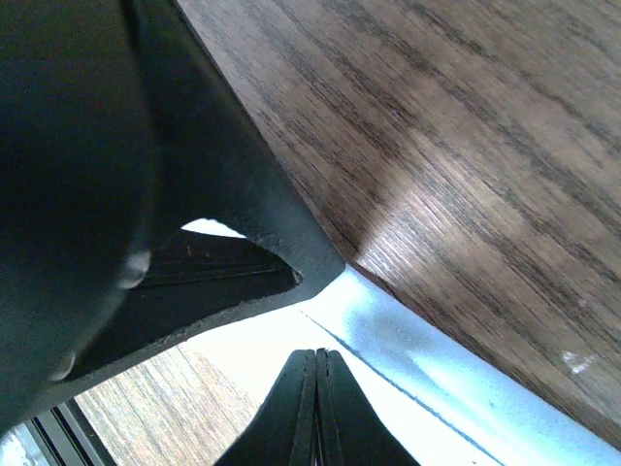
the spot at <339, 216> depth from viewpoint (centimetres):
10.3
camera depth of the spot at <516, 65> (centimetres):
7.6
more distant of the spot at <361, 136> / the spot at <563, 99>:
spot at <361, 136>
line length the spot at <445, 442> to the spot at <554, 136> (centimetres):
7.8
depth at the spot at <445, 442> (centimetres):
9.7
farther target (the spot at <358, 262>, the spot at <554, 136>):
spot at <358, 262>
